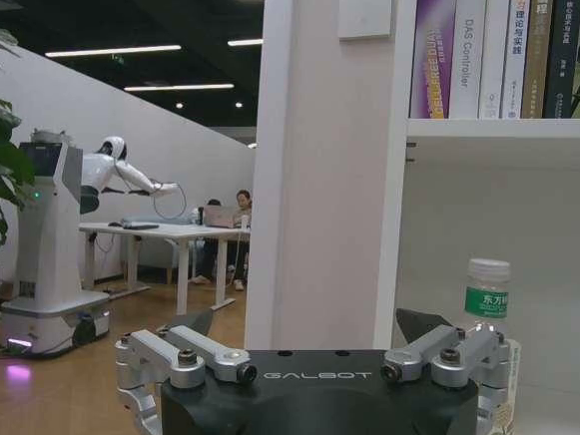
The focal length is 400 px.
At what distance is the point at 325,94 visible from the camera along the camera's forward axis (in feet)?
2.255

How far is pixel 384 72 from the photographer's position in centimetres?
65.8

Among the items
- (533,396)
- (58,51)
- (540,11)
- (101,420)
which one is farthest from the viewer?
(58,51)

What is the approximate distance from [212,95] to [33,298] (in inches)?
206.33

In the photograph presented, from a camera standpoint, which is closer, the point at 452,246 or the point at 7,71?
the point at 452,246

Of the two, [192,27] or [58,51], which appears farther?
[58,51]

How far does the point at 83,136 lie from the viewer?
392.2cm

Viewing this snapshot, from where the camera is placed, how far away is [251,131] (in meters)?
6.629

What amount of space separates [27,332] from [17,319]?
0.096m

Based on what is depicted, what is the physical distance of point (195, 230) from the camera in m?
3.479

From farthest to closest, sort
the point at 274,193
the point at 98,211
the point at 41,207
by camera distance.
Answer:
1. the point at 98,211
2. the point at 41,207
3. the point at 274,193

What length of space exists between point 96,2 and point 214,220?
3937mm

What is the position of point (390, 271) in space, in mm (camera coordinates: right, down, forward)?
(104, 57, 411)

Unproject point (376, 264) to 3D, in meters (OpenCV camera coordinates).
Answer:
(0.145, 0.080, 0.665)

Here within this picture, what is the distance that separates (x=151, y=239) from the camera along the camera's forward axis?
431.7 cm

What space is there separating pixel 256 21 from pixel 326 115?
18.829 feet

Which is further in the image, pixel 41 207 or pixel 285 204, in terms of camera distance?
pixel 41 207

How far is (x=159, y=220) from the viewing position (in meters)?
4.105

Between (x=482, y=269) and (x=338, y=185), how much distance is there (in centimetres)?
31.8

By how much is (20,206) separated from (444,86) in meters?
2.279

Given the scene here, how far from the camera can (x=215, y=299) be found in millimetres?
3819

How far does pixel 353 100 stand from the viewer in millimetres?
674

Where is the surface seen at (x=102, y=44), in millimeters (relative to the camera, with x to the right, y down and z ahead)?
(-3083, -2844, 6409)
